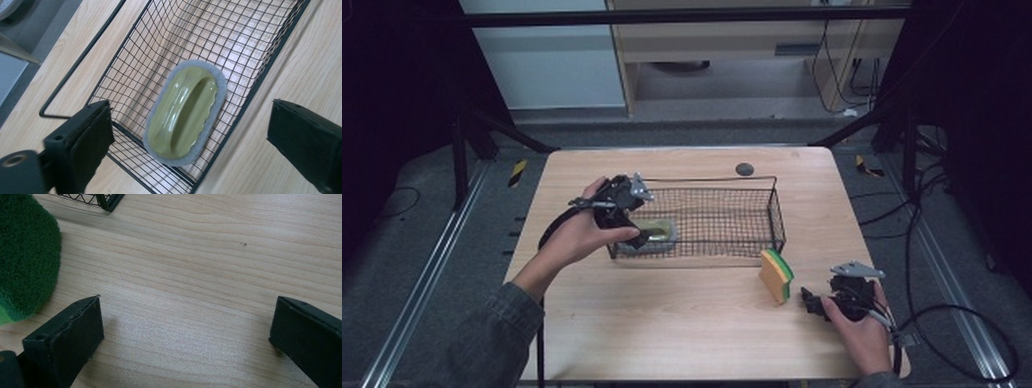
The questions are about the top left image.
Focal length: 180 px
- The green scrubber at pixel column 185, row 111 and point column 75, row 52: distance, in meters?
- 0.251 m.
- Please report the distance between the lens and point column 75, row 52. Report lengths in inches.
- 12.7 in.
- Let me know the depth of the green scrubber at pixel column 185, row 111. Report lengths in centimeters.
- 19.7 cm.
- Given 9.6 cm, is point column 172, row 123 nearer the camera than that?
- No.
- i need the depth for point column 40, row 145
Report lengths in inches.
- 12.0 in.
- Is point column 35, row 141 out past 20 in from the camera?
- No.
